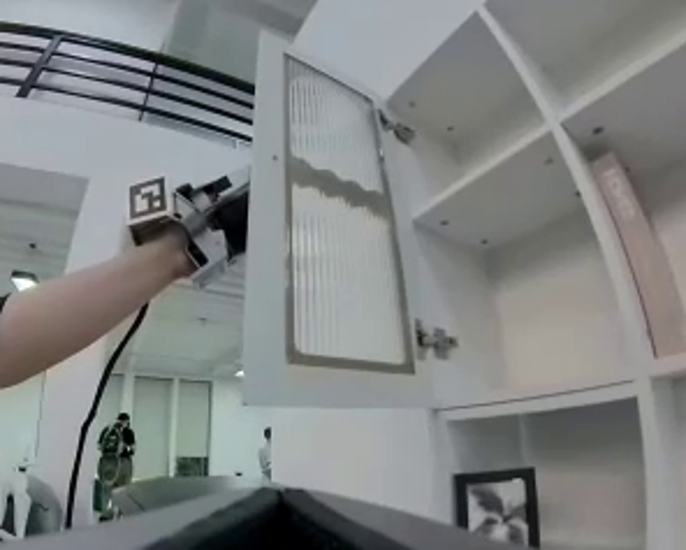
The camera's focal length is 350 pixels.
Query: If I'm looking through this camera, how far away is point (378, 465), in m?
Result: 0.870 m
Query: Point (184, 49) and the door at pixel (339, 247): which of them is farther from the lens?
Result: Point (184, 49)
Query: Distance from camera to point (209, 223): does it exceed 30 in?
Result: Nope
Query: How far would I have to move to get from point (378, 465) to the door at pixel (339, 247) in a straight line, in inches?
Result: 26.4 in
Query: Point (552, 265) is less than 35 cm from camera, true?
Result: Nope
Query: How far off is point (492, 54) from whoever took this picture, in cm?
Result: 64.3 cm
